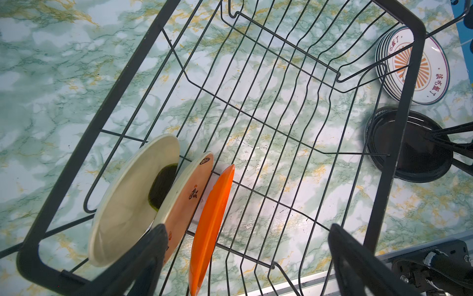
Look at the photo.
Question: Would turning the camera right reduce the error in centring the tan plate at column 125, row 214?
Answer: no

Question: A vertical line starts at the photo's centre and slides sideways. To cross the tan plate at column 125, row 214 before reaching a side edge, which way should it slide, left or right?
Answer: left

